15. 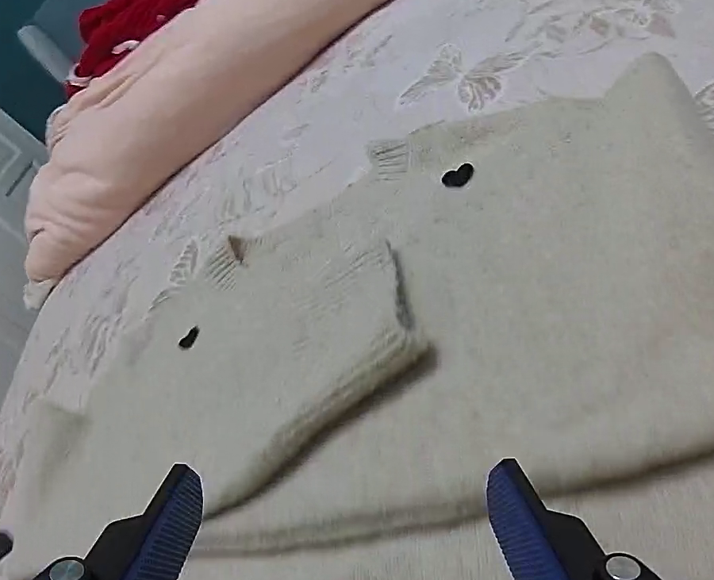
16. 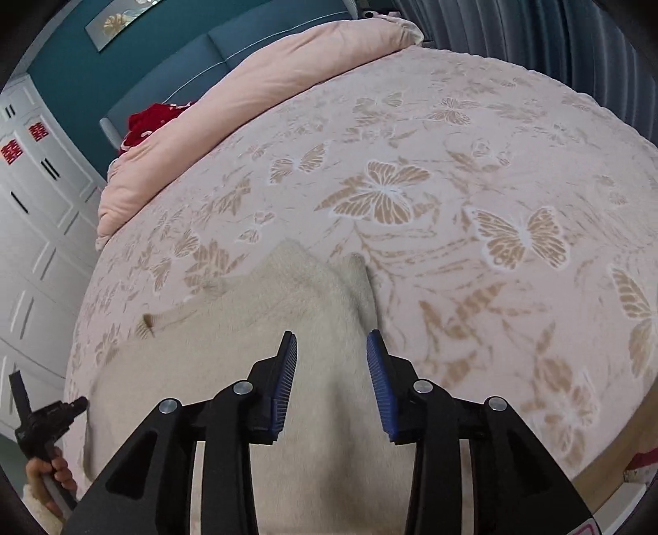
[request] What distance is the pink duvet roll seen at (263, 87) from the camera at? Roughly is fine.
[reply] 75 centimetres
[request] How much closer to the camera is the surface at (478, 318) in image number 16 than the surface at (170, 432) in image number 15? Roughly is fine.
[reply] 12 centimetres
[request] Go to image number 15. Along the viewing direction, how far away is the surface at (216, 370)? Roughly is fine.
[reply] 31 centimetres
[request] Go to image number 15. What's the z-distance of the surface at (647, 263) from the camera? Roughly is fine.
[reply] 17 centimetres
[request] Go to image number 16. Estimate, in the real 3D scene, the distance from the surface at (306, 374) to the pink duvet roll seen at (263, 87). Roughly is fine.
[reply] 101 centimetres
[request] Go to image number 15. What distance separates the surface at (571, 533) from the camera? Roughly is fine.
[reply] 8 centimetres
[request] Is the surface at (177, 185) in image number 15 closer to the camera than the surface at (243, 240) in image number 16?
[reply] no
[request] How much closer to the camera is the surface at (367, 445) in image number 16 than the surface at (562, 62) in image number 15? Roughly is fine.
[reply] 16 centimetres
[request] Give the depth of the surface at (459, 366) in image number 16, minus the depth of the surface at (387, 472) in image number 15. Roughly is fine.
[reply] -3 centimetres
